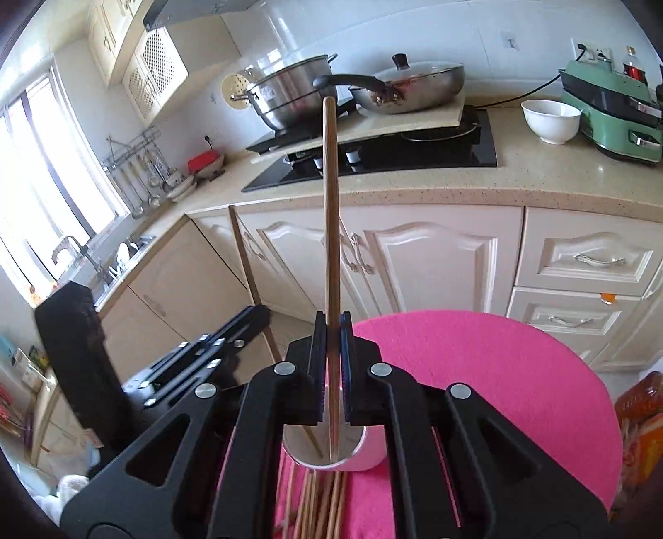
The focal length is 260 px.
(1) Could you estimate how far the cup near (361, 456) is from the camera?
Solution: approximately 162 mm
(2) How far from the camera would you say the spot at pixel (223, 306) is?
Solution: approximately 1228 mm
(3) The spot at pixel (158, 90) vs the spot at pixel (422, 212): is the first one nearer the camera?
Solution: no
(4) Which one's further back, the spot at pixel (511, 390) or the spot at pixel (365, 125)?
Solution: the spot at pixel (365, 125)
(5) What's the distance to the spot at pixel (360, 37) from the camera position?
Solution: approximately 677 mm
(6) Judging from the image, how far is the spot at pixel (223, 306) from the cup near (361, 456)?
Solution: approximately 1227 mm
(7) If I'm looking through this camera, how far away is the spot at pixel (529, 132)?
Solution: approximately 432 mm
